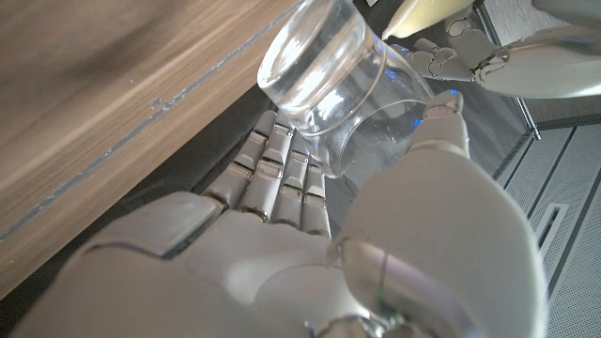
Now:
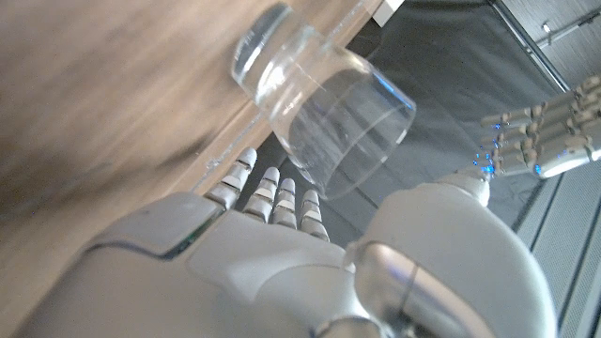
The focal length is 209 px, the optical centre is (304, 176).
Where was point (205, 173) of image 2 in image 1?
[150, 114]
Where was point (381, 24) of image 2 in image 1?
[370, 4]
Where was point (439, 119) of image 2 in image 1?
hidden
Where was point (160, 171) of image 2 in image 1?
[68, 85]
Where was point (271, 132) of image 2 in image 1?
[242, 96]
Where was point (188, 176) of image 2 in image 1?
[122, 112]
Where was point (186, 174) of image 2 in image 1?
[118, 107]
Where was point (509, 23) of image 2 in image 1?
[487, 30]
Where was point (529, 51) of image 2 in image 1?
hidden
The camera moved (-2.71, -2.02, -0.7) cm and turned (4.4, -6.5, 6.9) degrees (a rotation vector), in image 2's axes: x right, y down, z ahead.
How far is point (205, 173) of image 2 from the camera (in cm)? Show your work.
Match in image 1: (150, 114)
Lens distortion: small
Without the rotation = (150, 114) rotated by (-4.4, 6.5, -6.9) degrees = (181, 151)
Shift in x = 181 - 205 = -24 px
Pixels from centre = 181 - 304 = -123 px
Depth = (focal length × move right - pixels from centre × move ahead) / shift = (209 × (-2.71) - (-123) × (-0.7)) / (-24) = (-566.39 - 86.1) / (-24) = -652.49 / (-24) = 27.2 cm
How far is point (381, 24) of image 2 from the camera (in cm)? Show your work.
Match in image 1: (370, 4)
Lens distortion: small, but non-square pixels can throw off triangulation
Depth ≈ 68.0 cm
